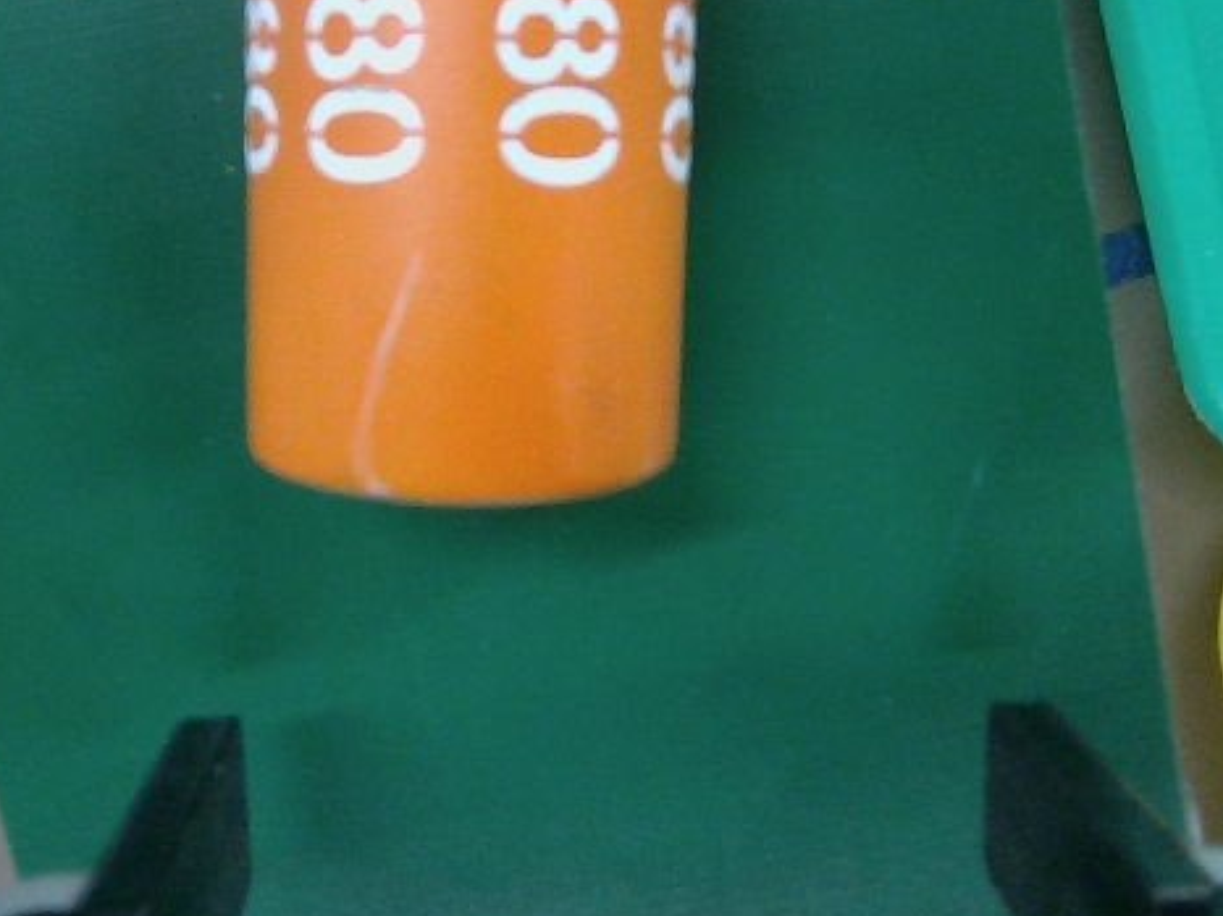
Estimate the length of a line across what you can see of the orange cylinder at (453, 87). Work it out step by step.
True size ≈ 4.3 cm
Edges: (248, 87), (691, 87)
Apparent size = 691 - 248 = 443 px
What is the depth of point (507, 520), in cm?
15.2
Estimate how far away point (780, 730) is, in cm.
15.5
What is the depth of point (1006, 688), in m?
0.15
